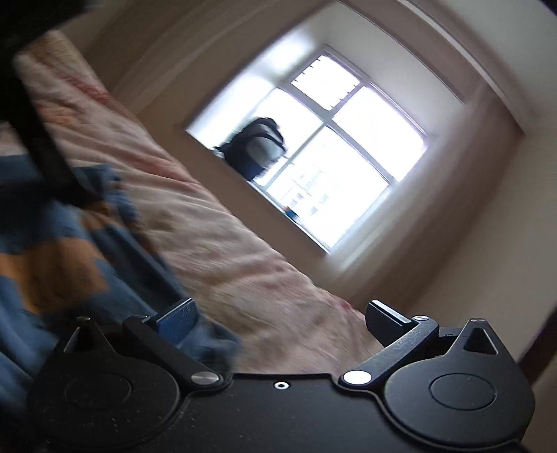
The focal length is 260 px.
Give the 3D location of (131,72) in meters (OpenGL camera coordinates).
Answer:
(-1.126, 1.217, -1.279)

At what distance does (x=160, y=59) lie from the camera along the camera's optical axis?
1.264 metres

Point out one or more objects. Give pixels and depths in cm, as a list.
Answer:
- bedspread (216, 237): 29.5 cm
- pants (70, 251): 11.1 cm

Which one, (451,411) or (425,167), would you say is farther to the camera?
(425,167)

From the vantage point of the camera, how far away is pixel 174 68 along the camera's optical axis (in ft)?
4.302

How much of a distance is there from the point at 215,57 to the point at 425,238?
182.2cm

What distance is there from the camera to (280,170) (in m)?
1.989

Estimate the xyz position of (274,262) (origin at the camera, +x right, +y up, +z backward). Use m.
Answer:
(-0.017, -0.030, -0.352)

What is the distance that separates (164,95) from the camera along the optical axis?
4.599 feet

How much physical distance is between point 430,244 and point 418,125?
1374mm

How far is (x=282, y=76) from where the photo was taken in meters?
1.944

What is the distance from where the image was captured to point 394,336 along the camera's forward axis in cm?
9.8

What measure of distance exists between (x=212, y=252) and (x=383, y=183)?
2.061 m

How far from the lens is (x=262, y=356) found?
17.6 centimetres

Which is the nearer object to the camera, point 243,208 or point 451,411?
point 451,411

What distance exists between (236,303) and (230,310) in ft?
0.049

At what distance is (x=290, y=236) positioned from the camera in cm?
157.1

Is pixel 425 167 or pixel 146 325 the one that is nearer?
pixel 146 325
